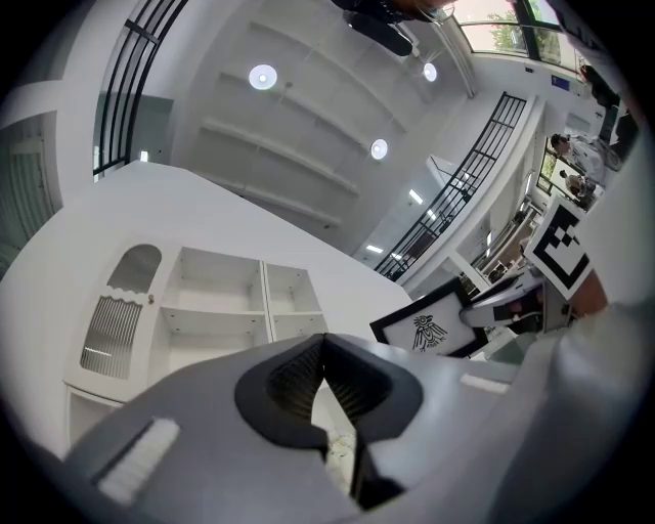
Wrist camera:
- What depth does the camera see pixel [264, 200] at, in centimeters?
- 352.5 centimeters
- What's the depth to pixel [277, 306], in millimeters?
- 907 millimeters
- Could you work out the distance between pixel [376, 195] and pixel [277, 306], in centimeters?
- 430.6 centimeters
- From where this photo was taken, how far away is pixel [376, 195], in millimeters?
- 4198 millimeters
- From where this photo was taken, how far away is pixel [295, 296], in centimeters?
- 99.8 centimeters
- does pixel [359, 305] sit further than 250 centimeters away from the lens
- nope
